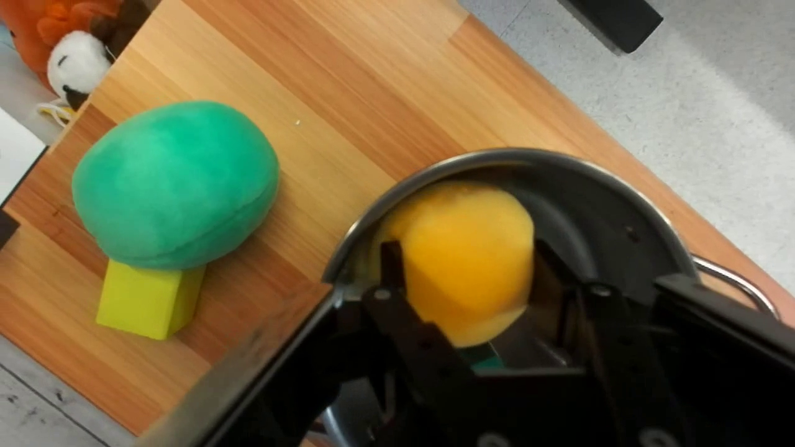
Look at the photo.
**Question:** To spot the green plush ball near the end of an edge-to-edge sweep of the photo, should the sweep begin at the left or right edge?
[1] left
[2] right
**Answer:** [2] right

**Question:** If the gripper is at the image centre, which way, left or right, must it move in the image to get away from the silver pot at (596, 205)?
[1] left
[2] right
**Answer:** [1] left

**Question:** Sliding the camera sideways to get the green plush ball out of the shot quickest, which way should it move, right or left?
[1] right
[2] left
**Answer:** [1] right

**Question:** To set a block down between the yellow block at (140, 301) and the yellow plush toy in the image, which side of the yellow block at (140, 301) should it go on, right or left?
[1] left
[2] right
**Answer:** [2] right

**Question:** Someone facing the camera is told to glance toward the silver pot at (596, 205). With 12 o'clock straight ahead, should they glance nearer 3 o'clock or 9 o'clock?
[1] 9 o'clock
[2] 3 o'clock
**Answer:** [1] 9 o'clock

